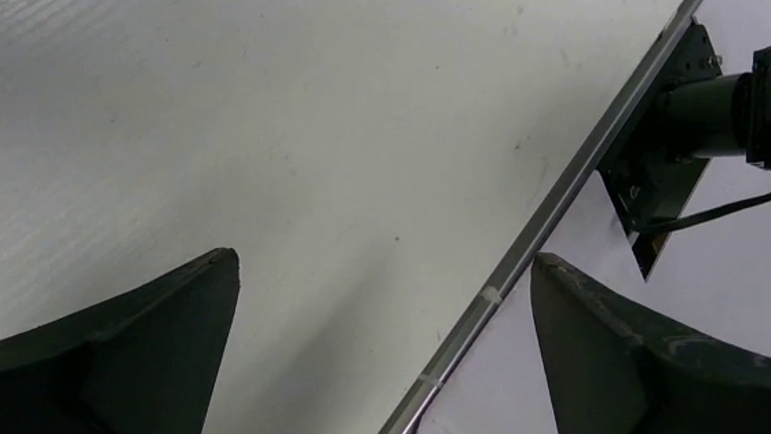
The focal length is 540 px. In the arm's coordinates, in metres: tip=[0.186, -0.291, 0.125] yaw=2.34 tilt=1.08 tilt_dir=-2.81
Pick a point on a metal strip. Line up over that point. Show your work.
Metal strip: pixel (401, 426)
Where the gripper would land: (235, 246)
Gap right in the image ≈ 0.094 m
Gap up in the image ≈ -0.100 m
Image right, in the arm's axes = (cos(yaw), sin(yaw)) = (cos(2.34), sin(2.34)) = (-0.696, 0.718)
Image up, in the arm's axes = (-sin(yaw), cos(yaw)) = (-0.718, -0.696)
Move = gap right × image right + gap up × image up = 0.094 × (-0.696, 0.718) + (-0.100) × (-0.718, -0.696) = (0.006, 0.137) m
Target = tip + move = (0.186, -0.291) + (0.006, 0.137) = (0.192, -0.154) m
Length of the move = √(0.006² + 0.137²) = 0.137 m
Lined up to begin with (within 0.02 m)? 0.137 ≥ 0.02, so no
